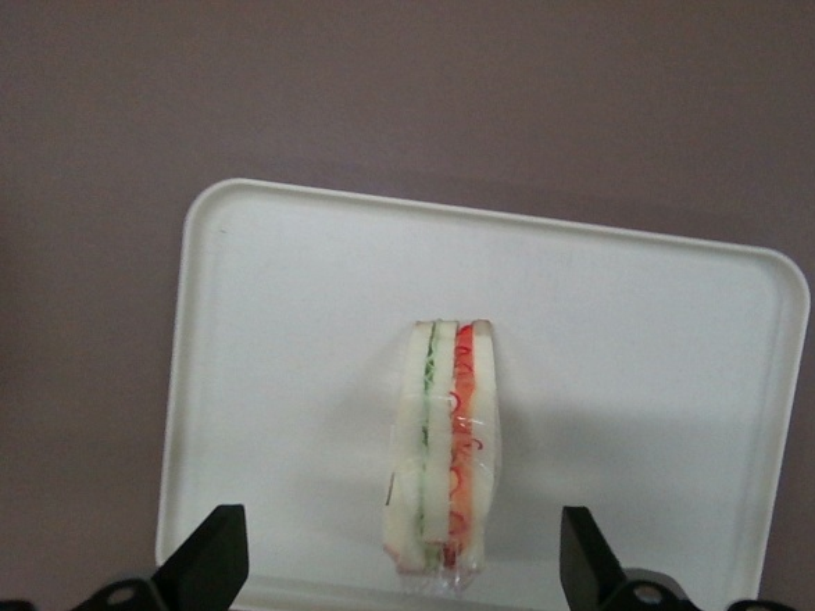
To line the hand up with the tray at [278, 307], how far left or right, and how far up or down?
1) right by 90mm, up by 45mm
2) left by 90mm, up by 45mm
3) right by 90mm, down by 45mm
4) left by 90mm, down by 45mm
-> 2)
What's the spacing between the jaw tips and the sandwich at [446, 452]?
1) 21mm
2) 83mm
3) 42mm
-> 2)
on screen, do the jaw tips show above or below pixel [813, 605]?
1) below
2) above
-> 2)
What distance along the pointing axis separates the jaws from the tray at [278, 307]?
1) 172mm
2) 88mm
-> 1)
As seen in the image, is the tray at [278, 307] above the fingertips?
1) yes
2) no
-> 1)
